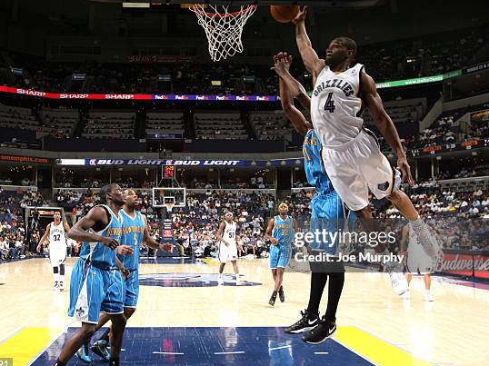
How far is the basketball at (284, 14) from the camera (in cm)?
389.8
